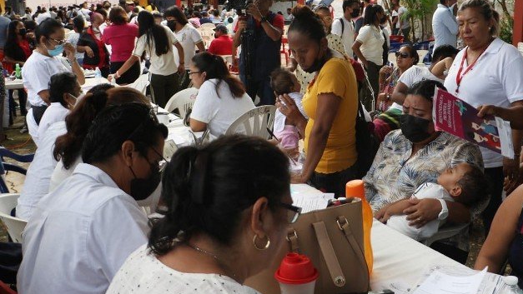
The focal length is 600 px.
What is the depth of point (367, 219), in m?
2.012
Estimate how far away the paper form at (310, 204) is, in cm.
228.6
